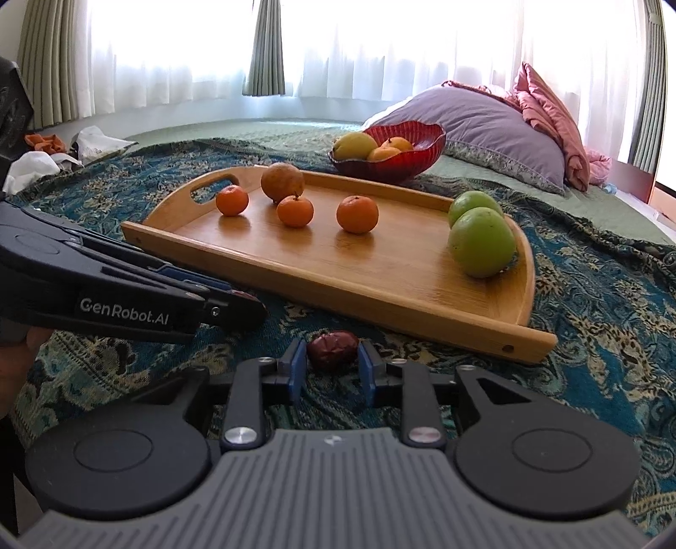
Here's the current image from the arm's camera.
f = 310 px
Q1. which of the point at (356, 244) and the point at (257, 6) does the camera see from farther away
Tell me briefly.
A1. I think the point at (257, 6).

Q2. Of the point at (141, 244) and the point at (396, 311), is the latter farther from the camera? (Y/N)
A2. N

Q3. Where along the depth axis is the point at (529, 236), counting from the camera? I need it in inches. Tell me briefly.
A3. Estimated at 13.0 in.

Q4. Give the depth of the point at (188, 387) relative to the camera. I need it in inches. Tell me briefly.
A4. The point at (188, 387) sits about 2.9 in away.

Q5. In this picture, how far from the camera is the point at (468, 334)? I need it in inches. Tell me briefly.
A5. 7.0 in.

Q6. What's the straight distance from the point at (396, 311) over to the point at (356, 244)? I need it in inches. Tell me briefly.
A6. Roughly 4.4 in in a straight line.

